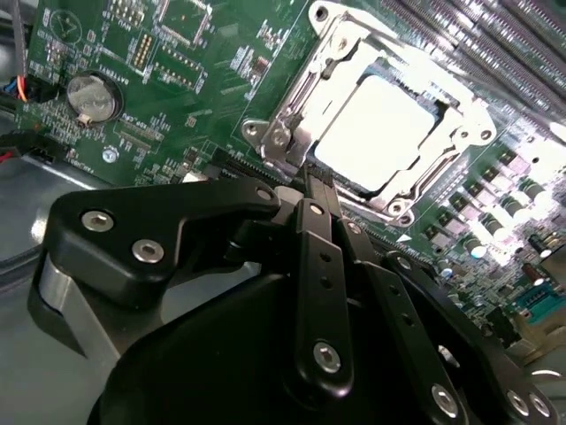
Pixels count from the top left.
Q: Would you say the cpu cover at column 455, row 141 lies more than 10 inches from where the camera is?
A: No.
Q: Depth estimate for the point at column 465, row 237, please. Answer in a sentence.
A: That's 7.6 inches.
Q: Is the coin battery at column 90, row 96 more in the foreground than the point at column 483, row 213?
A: Yes.
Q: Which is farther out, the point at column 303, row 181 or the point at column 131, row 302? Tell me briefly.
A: The point at column 303, row 181.
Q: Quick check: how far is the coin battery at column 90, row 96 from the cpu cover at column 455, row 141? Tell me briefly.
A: approx 6.4 inches
